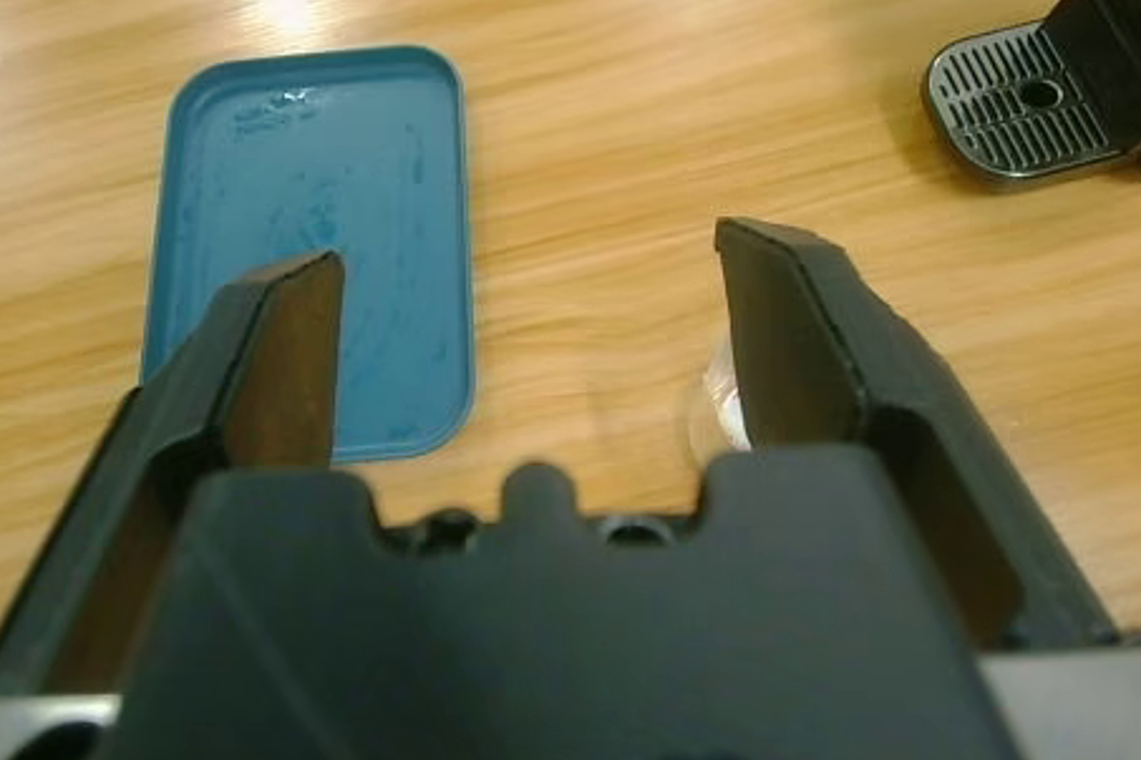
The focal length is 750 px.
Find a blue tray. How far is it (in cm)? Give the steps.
Location: (300, 152)
Edges: (154, 252), (469, 252)
Apparent size = 469 - 154 = 315 px
Real size ≈ 17.2 cm
Depth = focal length × real size / apparent size = 750 × 17.2 / 315 = 41.0 cm
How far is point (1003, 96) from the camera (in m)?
0.376
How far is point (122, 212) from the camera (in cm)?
42.5
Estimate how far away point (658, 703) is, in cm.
4.4
